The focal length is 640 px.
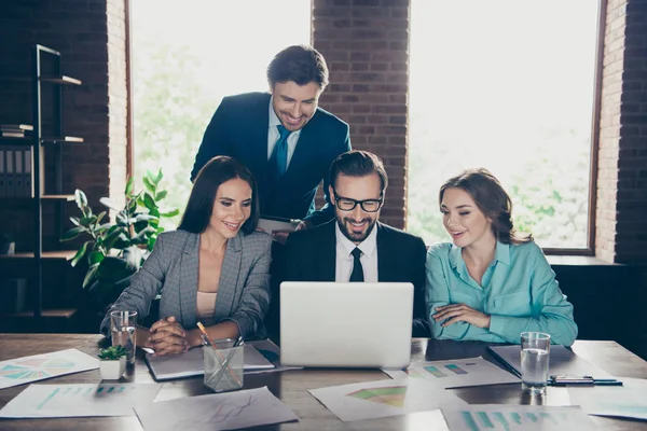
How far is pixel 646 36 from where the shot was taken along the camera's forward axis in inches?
161

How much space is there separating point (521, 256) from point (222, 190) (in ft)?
3.71

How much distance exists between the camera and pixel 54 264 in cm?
419

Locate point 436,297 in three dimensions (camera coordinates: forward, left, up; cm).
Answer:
(227, -40, -29)

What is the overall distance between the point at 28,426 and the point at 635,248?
387 centimetres

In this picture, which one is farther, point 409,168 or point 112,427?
point 409,168

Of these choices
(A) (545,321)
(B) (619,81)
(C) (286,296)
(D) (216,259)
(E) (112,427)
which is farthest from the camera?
(B) (619,81)

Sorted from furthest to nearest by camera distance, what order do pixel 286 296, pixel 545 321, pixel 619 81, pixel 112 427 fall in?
1. pixel 619 81
2. pixel 545 321
3. pixel 286 296
4. pixel 112 427

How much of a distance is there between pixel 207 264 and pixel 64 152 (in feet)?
7.47

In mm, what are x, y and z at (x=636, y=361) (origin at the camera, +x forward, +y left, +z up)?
(1879, -916, -427)

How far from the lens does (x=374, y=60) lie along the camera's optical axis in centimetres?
425

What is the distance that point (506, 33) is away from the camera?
4.54 metres

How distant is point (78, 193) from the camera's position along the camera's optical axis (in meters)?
3.91

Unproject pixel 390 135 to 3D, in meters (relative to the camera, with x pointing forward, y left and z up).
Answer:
(4.29, -0.45, 0.54)

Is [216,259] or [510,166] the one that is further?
[510,166]

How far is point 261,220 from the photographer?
273cm

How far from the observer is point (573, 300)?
4.18 m

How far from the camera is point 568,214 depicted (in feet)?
14.8

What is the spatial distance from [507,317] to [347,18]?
8.94ft

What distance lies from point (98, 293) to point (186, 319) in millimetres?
1636

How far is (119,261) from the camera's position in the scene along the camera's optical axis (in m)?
3.80

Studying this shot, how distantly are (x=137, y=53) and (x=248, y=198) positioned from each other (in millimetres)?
2557

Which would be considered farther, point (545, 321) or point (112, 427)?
point (545, 321)
